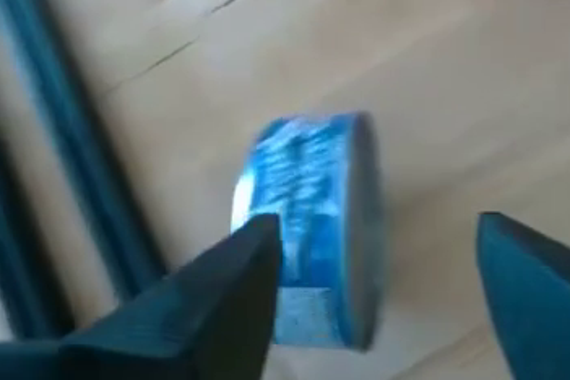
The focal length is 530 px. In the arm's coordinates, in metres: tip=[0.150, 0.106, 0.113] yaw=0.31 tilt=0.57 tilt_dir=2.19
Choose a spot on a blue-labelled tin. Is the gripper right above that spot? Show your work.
Blue-labelled tin: pixel (307, 182)
Going straight down, the gripper lands at: (417, 246)
Error right in the image ≈ -0.024 m
Error up in the image ≈ 0.016 m
Image right, in the arm's axes = (cos(yaw), sin(yaw)) = (cos(0.31), sin(0.31)) = (0.952, 0.305)
Image up, in the arm's axes = (-sin(yaw), cos(yaw)) = (-0.305, 0.952)
Move = error right · image right + error up · image up = -0.024 · (0.952, 0.305) + 0.016 · (-0.305, 0.952) = (-0.028, 0.008) m
Target = tip + move = (0.150, 0.106) + (-0.028, 0.008) = (0.122, 0.114) m
Distance to move = √((-0.028)² + 0.008²) = 0.029 m
Lined up (within 0.02 m)? 0.029 ≥ 0.02, so no
